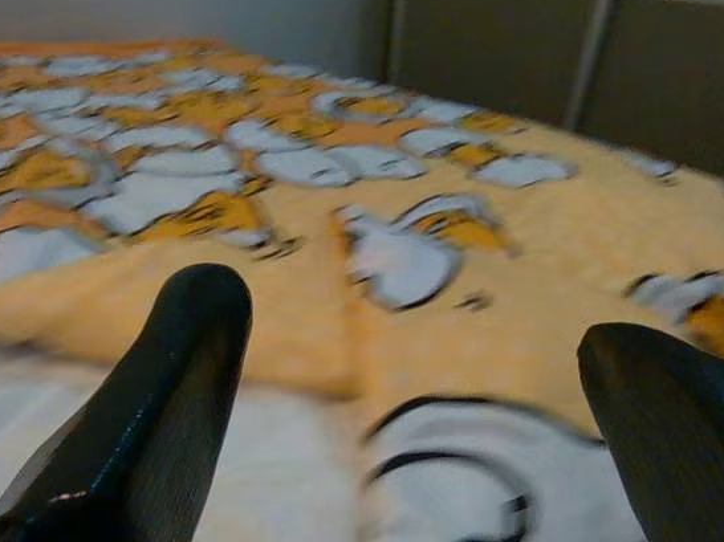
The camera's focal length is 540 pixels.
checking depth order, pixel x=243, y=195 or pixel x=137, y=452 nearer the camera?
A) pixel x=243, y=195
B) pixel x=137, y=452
B)

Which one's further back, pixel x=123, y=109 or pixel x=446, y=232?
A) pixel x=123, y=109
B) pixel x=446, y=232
A)

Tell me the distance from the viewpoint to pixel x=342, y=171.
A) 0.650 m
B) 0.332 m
A)

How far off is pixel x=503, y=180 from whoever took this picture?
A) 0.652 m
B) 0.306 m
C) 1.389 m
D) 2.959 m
A)

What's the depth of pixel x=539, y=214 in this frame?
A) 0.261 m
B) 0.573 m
B)

